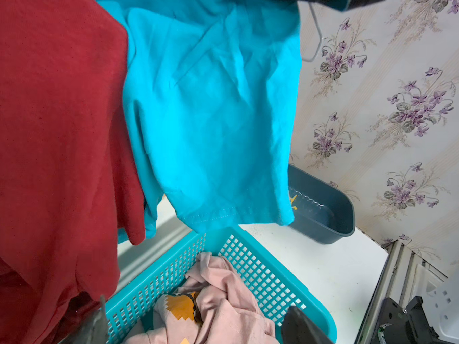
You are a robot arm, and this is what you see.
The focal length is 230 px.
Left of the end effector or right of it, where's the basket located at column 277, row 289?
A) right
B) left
A)
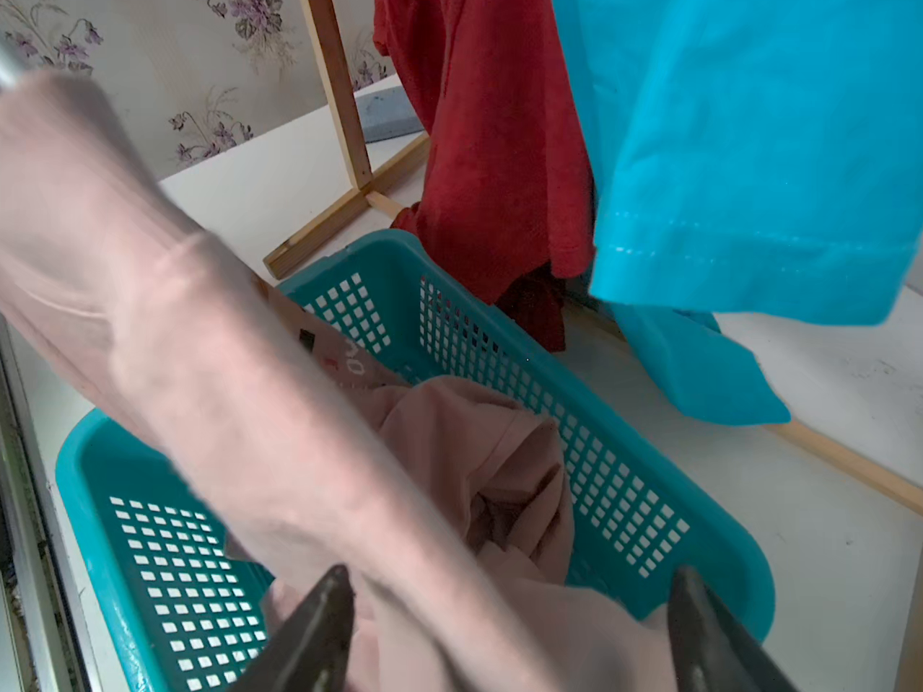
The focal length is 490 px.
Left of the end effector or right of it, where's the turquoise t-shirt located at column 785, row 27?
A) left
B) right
B)
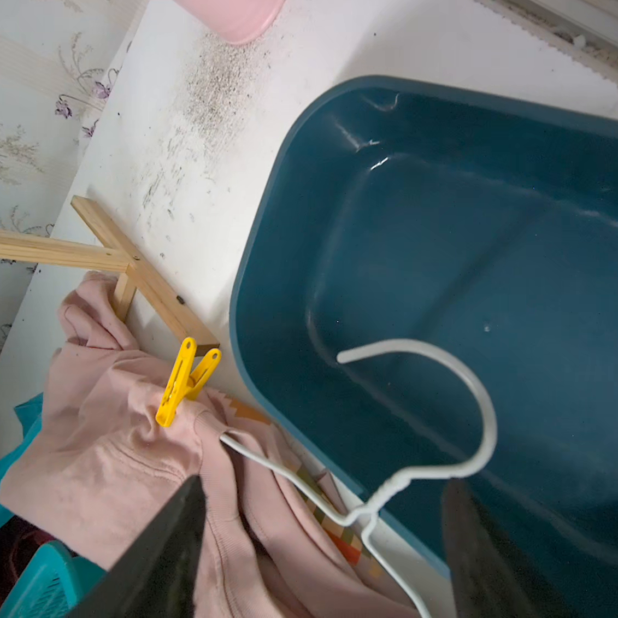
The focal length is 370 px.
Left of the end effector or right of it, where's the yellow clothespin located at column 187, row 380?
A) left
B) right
A)
